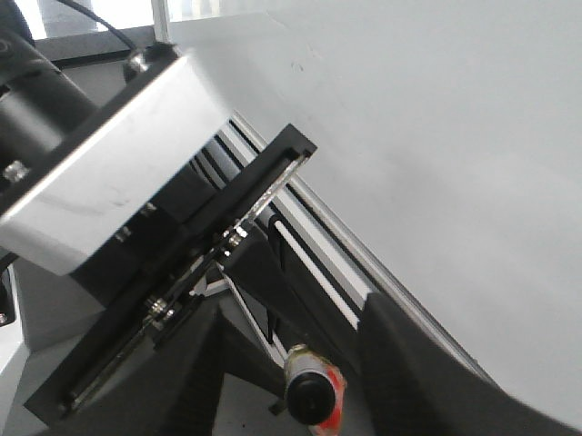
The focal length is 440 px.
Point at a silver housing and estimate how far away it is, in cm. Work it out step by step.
Position in the image: (119, 182)
Edges: (22, 256), (211, 86)
Span in the image = √((211 - 22)² + (256 - 86)²) = 254 px
Actual span ≈ 6.5 cm
Depth = focal length · actual span / span in the image = 440 · 6.5 / 254 = 11.3 cm
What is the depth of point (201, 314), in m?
0.101
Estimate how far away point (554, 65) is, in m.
0.218
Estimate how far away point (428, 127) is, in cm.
30.1
